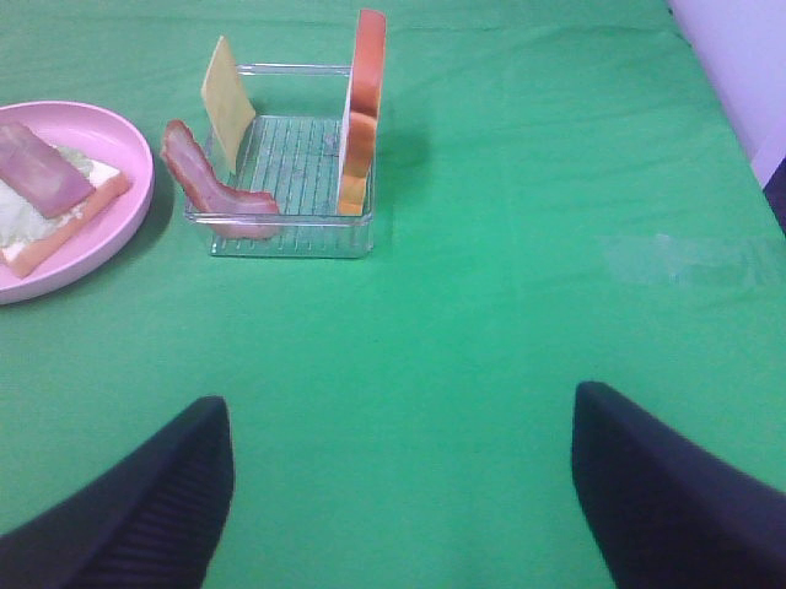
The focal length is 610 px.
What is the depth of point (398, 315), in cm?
43.5
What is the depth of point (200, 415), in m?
0.105
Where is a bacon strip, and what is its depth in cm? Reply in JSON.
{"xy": [33, 168], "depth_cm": 47.1}
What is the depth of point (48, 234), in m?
0.448
